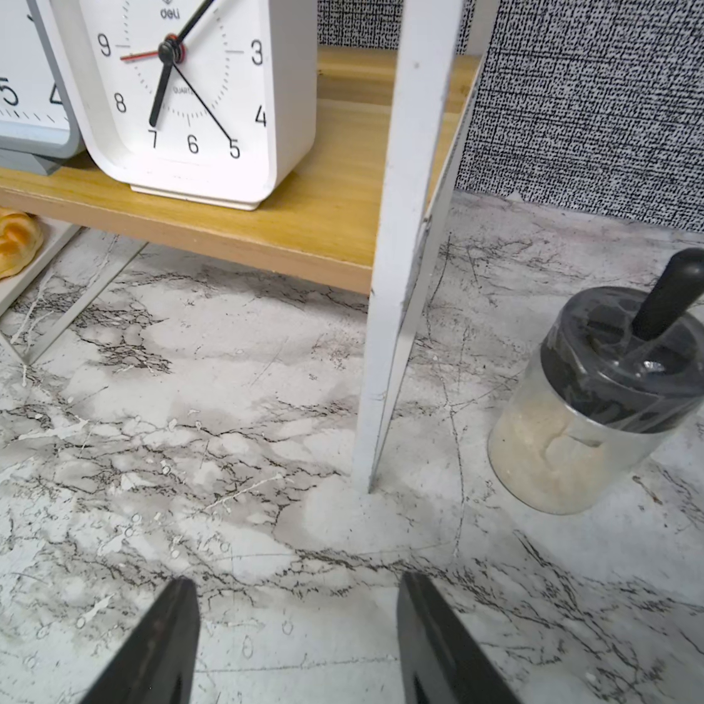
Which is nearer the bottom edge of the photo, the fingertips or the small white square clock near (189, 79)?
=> the fingertips
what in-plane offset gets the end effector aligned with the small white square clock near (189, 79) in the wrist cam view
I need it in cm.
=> 4.0 left and 10.6 up
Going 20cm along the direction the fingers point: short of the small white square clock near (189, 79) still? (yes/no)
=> no
